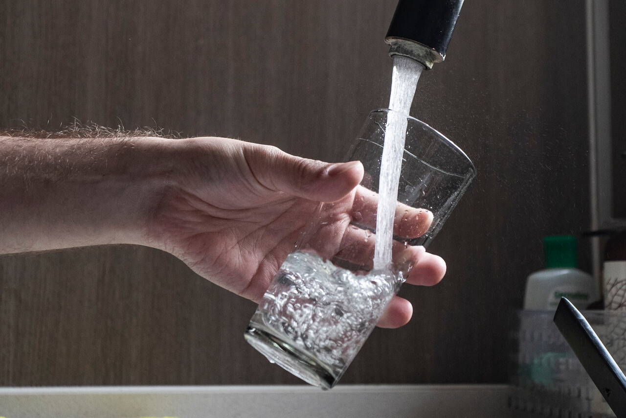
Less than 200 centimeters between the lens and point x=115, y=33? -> Yes
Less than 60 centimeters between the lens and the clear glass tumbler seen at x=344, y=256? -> Yes
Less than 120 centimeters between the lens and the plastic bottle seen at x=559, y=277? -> Yes
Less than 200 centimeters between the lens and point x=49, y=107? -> Yes
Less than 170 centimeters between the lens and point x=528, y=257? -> Yes
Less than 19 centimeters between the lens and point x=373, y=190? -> No
